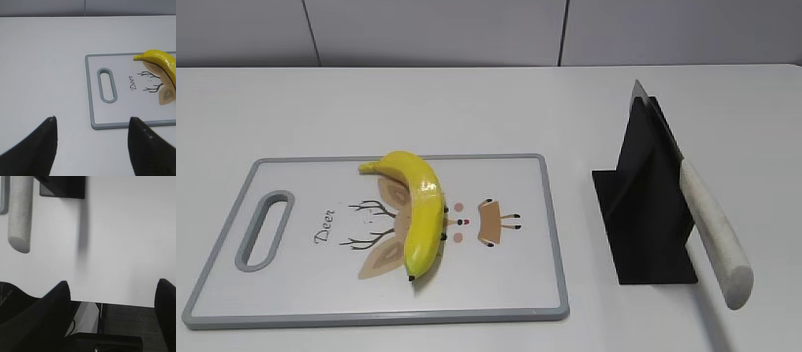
what's the in-plane offset to the knife handle near (19, 216) from the tool tip's line
Use inches. Count left and up as positive. (3.5, 1.4)
Going 4.3 inches along the direction the fingers point: short of the knife handle near (19, 216) still? True or false? False.
